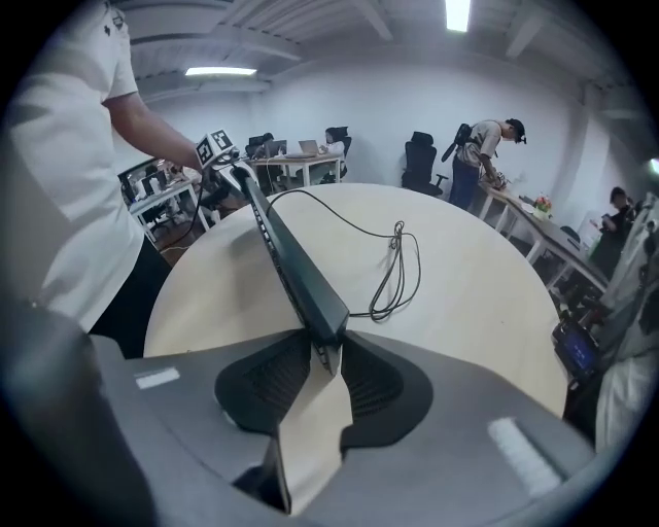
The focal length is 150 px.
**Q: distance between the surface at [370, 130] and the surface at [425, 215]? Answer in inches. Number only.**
93.8

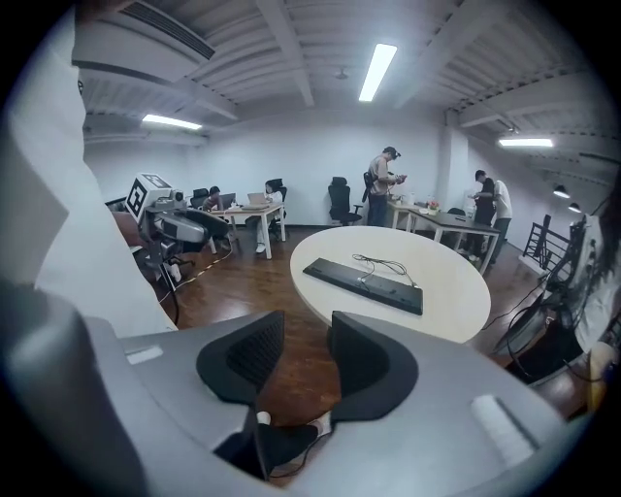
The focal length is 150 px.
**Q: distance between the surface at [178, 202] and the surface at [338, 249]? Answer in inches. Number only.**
24.5

